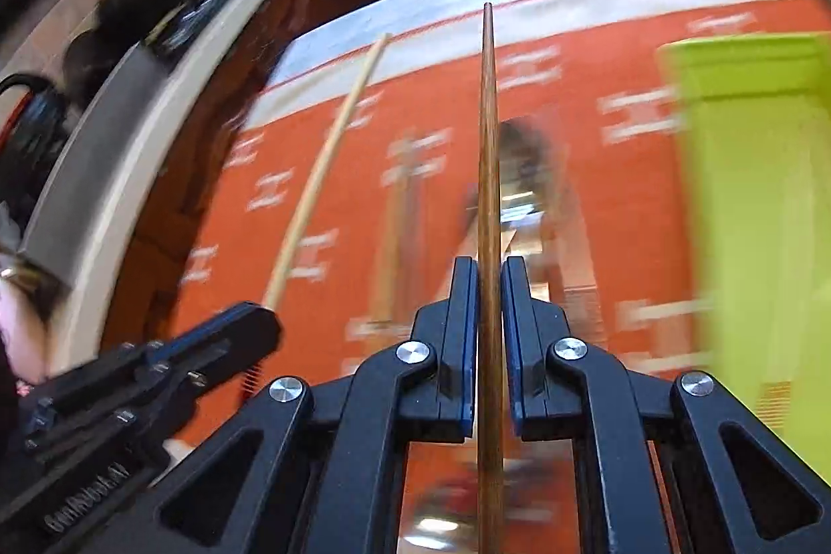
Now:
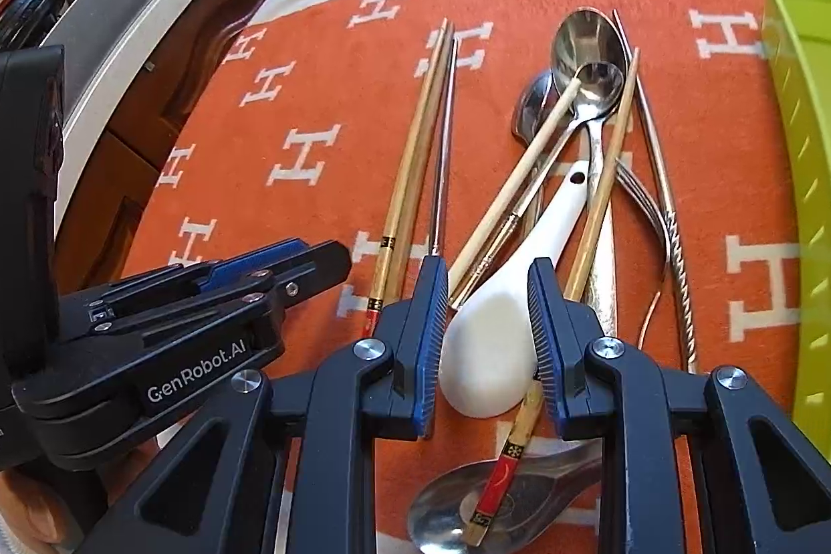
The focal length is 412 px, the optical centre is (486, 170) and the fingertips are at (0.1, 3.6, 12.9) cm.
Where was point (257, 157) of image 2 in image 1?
[271, 258]
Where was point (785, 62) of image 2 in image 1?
[694, 135]
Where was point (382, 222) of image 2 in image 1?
[377, 310]
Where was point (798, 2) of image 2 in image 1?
[709, 70]
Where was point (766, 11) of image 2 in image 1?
[679, 86]
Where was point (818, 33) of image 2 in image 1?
[734, 90]
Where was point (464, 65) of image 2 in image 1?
[429, 170]
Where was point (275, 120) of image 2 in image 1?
[282, 224]
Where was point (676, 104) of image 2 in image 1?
[598, 190]
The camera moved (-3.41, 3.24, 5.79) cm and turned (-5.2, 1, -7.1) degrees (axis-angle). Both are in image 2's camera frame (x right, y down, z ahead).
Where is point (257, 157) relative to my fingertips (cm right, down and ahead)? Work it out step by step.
In image 1: (271, 258)
Lens distortion: too large to triangulate
Depth ~ 26.6 cm
Right of the camera ~ -16.6 cm
Down from the camera ~ -0.9 cm
Offset = (right, down, depth) - fingertips = (-16.6, -0.9, 26.6) - (0.1, 3.6, 12.9) = (-16.7, -4.5, 13.7) cm
Between the fingers? no
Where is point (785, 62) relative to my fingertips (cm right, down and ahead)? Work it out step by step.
In image 1: (694, 135)
Lens distortion: too large to triangulate
Depth ~ 15.6 cm
Right of the camera ~ 14.5 cm
Down from the camera ~ -5.2 cm
Offset = (right, down, depth) - fingertips = (14.5, -5.2, 15.6) - (0.1, 3.6, 12.9) = (14.4, -8.8, 2.7) cm
Between the fingers? no
